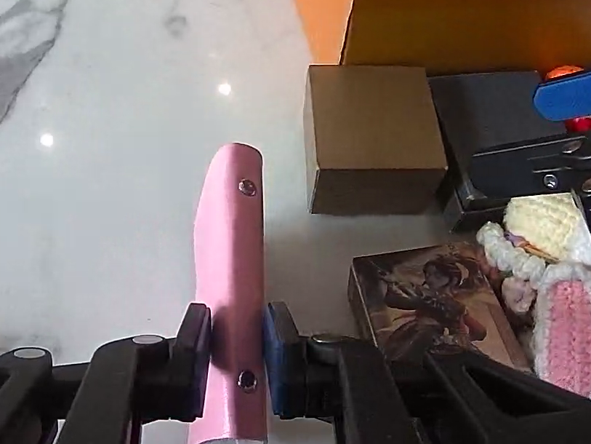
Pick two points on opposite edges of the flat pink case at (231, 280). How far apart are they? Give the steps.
Real span ≈ 8.2 cm
Edges: (227, 440), (235, 142)
Span in the image = √((235 − 227)² + (440 − 142)²) = 298 px
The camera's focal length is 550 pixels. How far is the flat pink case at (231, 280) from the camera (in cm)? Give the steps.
Distance from the camera = focal length × real span ÷ span in the image = 550 × 8.2 ÷ 298 = 15.1 cm
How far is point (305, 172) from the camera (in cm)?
26.6
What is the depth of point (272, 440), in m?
0.209
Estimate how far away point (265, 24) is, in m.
0.323
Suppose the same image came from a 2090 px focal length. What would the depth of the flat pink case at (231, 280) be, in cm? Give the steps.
Distance from the camera = focal length × real span ÷ span in the image = 2090 × 8.2 ÷ 298 = 57.5 cm
